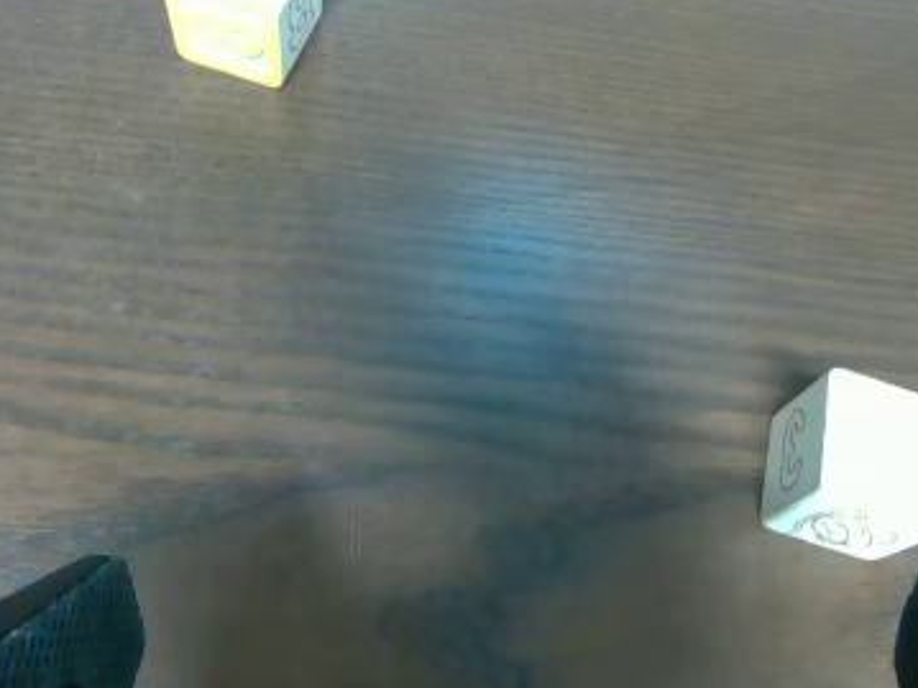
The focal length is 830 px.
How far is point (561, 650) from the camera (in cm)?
17.4
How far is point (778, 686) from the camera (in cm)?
17.8
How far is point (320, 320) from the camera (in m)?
0.20
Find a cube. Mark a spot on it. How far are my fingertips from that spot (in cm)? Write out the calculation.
Where the fingertips would meet: pixel (504, 604), depth ≈ 9.5 cm
Cube: pixel (860, 438), depth ≈ 17.4 cm
Forward = object depth - fingertip depth = 17.4 - 9.5 = 7.9 cm
Right of the fingertips ≈ 7.4 cm
Down from the fingertips ≈ -0.7 cm
Total distance = sqrt(forward^2 + right^2 + down^2) = sqrt(7.9^2 + 7.4^2 + (-0.7)^2) = 10.8 cm
